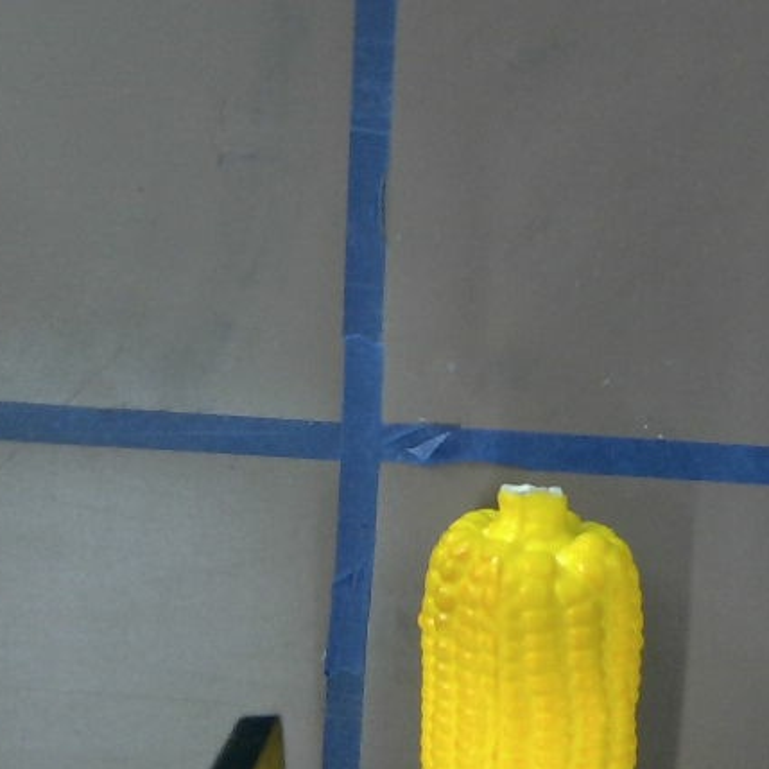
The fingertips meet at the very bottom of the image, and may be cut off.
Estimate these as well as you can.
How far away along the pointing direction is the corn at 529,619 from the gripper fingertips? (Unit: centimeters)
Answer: 1
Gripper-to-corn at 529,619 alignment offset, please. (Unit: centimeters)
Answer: right: 0; up: 2
